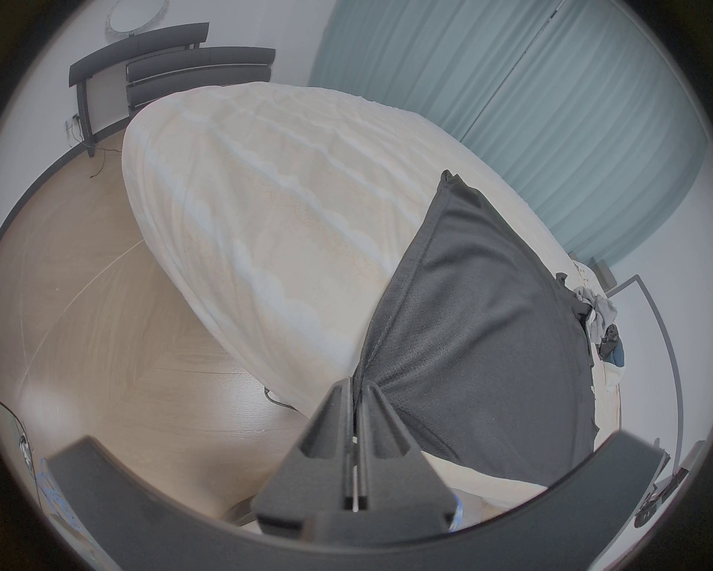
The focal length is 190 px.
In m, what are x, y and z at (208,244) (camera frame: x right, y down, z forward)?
(-0.107, -0.030, 0.117)

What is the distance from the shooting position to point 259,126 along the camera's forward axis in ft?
0.61

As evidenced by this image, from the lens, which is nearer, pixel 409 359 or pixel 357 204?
pixel 409 359

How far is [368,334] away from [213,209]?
14.3cm

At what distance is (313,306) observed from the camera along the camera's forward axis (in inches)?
4.50

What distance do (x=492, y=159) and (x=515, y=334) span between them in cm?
161.1

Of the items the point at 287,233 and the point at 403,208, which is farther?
the point at 403,208

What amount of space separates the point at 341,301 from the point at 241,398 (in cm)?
46.0

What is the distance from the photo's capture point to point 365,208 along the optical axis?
172mm

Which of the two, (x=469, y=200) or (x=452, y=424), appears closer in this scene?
(x=452, y=424)

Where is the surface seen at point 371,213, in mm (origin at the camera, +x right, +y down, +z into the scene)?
(14, -67, 172)

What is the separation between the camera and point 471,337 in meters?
0.14

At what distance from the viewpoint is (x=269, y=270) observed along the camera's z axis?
0.11 meters

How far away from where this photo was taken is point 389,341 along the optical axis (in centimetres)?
11.6

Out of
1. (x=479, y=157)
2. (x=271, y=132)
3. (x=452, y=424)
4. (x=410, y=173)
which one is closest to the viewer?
(x=452, y=424)

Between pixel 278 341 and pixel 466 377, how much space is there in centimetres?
13.5

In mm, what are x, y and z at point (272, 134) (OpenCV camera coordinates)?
(-102, -184, 185)

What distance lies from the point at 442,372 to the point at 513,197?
911 mm

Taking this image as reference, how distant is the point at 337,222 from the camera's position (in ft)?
0.49

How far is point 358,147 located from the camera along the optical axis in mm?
240

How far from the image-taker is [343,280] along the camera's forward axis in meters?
0.13

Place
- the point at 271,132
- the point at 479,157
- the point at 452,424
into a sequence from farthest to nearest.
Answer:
the point at 479,157 → the point at 271,132 → the point at 452,424

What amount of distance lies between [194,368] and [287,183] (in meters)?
0.50
